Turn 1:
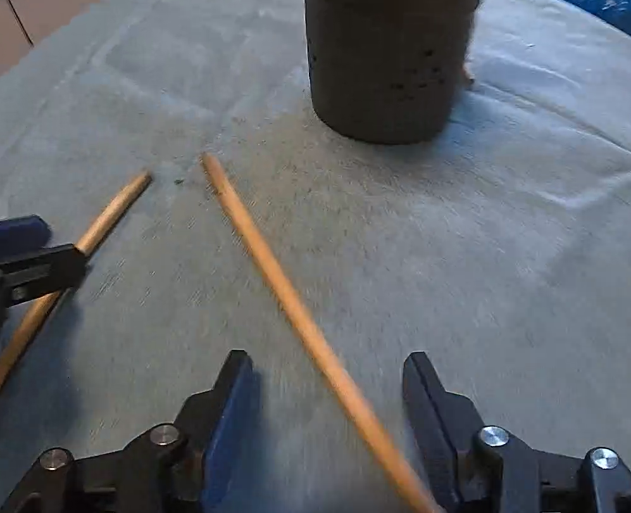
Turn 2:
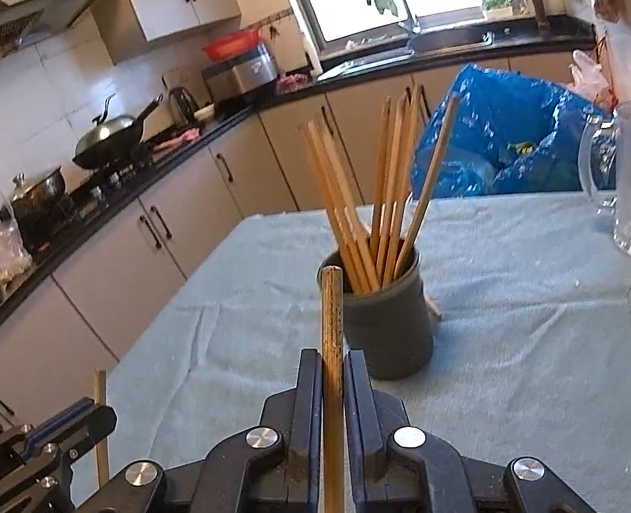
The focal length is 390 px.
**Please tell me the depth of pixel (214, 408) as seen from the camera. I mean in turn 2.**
0.362 m

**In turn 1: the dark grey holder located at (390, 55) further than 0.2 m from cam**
no

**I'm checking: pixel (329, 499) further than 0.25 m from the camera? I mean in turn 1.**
no

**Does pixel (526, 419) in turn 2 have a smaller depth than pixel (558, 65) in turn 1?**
no

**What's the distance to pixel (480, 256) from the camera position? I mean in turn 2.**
0.411 m

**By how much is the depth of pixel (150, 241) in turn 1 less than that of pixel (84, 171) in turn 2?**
1.318 m

